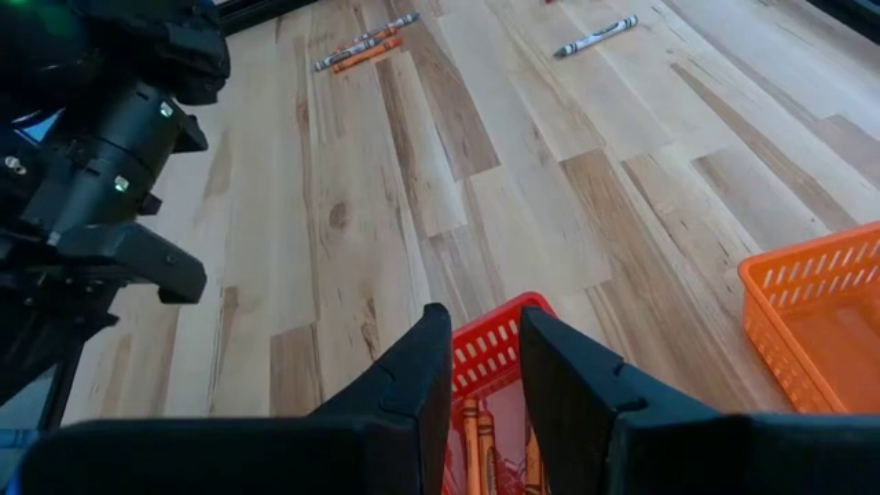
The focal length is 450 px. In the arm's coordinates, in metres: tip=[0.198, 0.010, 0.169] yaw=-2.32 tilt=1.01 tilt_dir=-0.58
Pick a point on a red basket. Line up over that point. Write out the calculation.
Red basket: pixel (488, 344)
Going straight down, the gripper lands at: (552, 461)
Gap right in the image ~ -0.026 m
Gap up in the image ~ 0.057 m
Image right, in the arm's axes = (cos(yaw), sin(yaw)) = (cos(-2.32), sin(-2.32)) = (-0.681, -0.732)
Image up, in the arm's axes = (-sin(yaw), cos(yaw)) = (0.732, -0.681)
Move = gap right * image right + gap up * image up = -0.026 * (-0.681, -0.732) + 0.057 * (0.732, -0.681) = (0.059, -0.020) m
Goal = tip + move = (0.198, 0.010) + (0.059, -0.020) = (0.257, -0.010) m
Length of the move = sqrt(0.059**2 + (-0.020)**2) = 0.062 m
Lined up to begin with (within 0.02 m)? 0.062 >= 0.02, so no
